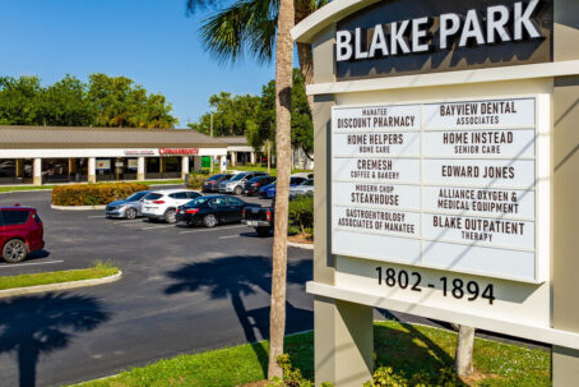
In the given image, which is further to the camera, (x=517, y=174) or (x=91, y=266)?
(x=91, y=266)

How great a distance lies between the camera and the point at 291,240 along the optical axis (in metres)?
24.5

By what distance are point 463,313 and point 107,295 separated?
1135 centimetres

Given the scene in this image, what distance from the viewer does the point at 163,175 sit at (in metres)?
67.4

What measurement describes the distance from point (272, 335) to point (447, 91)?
455cm

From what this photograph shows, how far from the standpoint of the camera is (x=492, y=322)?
6.23 m

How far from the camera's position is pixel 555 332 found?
5718mm

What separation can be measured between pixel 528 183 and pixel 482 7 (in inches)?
72.6

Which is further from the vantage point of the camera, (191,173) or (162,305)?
(191,173)

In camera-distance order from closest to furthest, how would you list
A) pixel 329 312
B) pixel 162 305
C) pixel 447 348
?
pixel 329 312 → pixel 447 348 → pixel 162 305

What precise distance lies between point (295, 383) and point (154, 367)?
2376mm

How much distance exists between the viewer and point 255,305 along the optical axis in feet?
48.5

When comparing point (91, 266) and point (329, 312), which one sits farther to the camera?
point (91, 266)

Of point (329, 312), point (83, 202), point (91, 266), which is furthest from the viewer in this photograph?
point (83, 202)

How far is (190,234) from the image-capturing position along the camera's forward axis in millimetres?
27230

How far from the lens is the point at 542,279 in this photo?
5.81 metres

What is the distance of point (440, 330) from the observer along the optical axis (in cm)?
1254

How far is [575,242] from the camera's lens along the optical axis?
18.7 feet

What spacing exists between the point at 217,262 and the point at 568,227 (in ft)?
51.5

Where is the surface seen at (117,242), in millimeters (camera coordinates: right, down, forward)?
(-6549, 1867, 25202)

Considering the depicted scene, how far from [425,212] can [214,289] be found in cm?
1055

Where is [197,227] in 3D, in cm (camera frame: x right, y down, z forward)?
(-413, 156, 2932)

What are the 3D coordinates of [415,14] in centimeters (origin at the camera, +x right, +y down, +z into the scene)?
(137, -194, 699)
